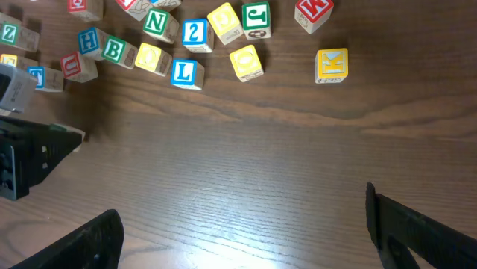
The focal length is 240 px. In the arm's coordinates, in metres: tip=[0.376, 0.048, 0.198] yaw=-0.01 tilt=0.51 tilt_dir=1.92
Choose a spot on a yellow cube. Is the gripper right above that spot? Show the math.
Yellow cube: pixel (332, 58)
Going straight down, the gripper lands at: (269, 170)
Gap right in the picture ≈ 0.068 m
Gap up in the picture ≈ 0.122 m
Picture right, in the arm's axes = (cos(yaw), sin(yaw)) = (cos(-0.01), sin(-0.01)) = (1.000, -0.010)
Picture up, in the arm's axes = (-sin(yaw), cos(yaw)) = (0.010, 1.000)
Move = gap right × picture right + gap up × picture up = 0.068 × (1.000, -0.010) + 0.122 × (0.010, 1.000) = (0.069, 0.121) m
Target = tip + move = (0.376, 0.048) + (0.069, 0.121) = (0.445, 0.169) m
Distance to move = √(0.069² + 0.121²) = 0.139 m
Lined up (within 0.02 m)? 0.139 ≥ 0.02, so no
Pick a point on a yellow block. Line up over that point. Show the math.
Yellow block: pixel (147, 57)
Going straight down, the gripper lands at: (269, 170)
Gap right in the picture ≈ -0.146 m
Gap up in the picture ≈ 0.138 m
Picture right, in the arm's axes = (cos(yaw), sin(yaw)) = (cos(-0.01), sin(-0.01)) = (1.000, -0.010)
Picture up, in the arm's axes = (-sin(yaw), cos(yaw)) = (0.010, 1.000)
Move = gap right × picture right + gap up × picture up = -0.146 × (1.000, -0.010) + 0.138 × (0.010, 1.000) = (-0.145, 0.139) m
Target = tip + move = (0.376, 0.048) + (-0.145, 0.139) = (0.231, 0.187) m
Distance to move = √((-0.145)² + 0.139²) = 0.201 m
Already lined up (within 0.02 m)? 0.201 ≥ 0.02, so no
